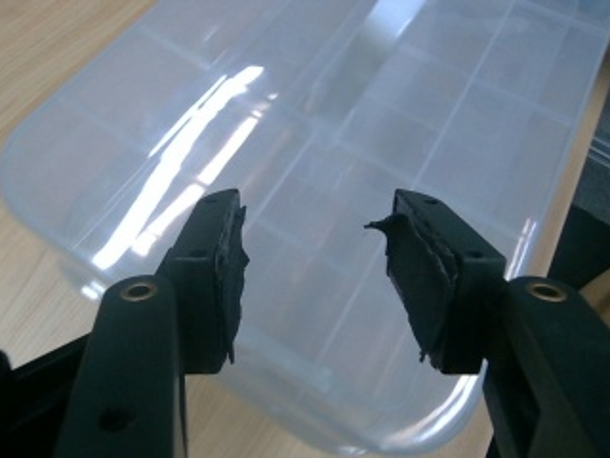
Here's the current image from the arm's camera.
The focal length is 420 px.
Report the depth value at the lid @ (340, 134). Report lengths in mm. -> 377
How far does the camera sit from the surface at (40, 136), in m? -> 0.34
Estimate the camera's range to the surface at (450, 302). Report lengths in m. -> 0.08
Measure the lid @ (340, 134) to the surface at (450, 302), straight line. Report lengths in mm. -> 312
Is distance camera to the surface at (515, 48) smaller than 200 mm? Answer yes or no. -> no
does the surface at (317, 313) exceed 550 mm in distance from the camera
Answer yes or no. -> no
